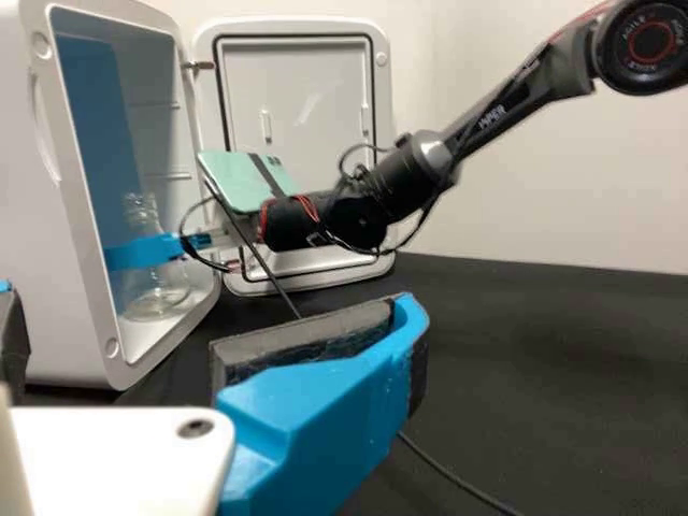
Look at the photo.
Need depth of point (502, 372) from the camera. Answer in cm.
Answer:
48.2 centimeters
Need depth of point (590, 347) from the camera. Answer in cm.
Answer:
51.9 centimeters
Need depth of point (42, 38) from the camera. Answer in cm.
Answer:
37.4 centimeters
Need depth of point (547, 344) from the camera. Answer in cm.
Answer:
52.8 centimeters
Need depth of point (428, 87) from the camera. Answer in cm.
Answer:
74.6 centimeters
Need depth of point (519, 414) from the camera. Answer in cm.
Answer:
42.0 centimeters
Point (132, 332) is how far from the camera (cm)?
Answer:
54.0 centimeters
